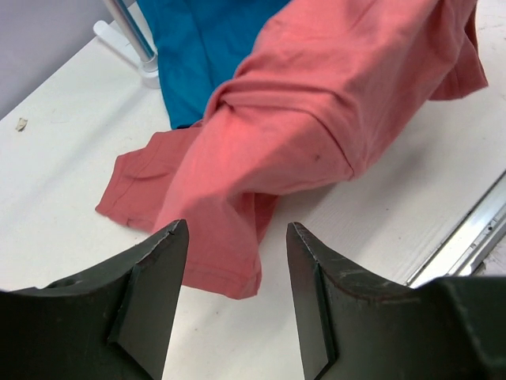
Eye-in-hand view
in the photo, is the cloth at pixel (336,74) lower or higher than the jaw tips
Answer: Higher
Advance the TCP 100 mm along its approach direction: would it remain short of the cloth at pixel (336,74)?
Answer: No
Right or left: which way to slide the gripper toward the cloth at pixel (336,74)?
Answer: Right
